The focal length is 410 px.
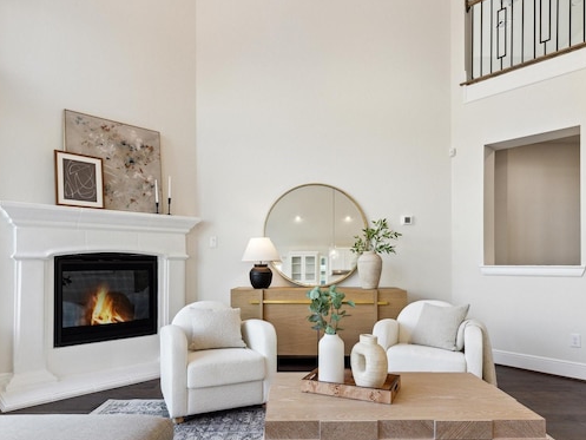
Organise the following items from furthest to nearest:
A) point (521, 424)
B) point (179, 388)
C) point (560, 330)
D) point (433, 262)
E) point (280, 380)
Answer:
point (433, 262) → point (560, 330) → point (179, 388) → point (280, 380) → point (521, 424)

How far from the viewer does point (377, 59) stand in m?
4.54

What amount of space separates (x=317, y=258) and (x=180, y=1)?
121 inches

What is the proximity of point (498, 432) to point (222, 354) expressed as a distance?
1775 mm

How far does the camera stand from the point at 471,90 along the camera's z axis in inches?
170

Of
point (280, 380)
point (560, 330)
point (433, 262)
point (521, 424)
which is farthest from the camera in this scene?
point (433, 262)

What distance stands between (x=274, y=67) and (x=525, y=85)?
2529mm

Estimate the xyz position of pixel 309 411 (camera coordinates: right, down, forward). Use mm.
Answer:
(68, 785, 1636)

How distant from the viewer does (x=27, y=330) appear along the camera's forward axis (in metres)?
3.13

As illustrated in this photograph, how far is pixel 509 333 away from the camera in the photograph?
3932 millimetres

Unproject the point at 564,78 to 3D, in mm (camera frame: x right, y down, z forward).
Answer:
(2452, -1274, 3726)

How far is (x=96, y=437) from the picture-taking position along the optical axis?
1.29m

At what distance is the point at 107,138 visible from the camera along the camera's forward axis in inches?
149

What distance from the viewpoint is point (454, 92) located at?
4476 millimetres

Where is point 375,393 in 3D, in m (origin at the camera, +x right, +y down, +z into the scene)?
(0.36, 0.76, 1.74)

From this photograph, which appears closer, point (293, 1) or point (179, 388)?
point (179, 388)

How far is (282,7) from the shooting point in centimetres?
460

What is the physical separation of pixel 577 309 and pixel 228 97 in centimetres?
398

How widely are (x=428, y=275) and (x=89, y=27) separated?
13.2ft

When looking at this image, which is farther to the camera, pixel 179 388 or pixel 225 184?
pixel 225 184

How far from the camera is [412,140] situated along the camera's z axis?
14.6 ft

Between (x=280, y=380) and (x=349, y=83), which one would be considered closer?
(x=280, y=380)

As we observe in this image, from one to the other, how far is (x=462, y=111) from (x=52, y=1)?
3.96 m
